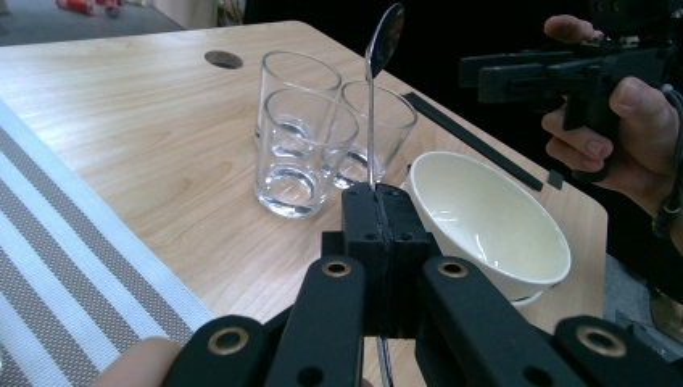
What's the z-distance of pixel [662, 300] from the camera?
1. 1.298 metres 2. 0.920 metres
1. 1.298 metres
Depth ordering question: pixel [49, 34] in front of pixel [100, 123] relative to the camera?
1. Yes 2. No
2. No
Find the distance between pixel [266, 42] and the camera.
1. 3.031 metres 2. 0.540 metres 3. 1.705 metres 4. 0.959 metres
2. 0.540 metres
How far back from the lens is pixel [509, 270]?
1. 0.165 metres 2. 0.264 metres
2. 0.264 metres
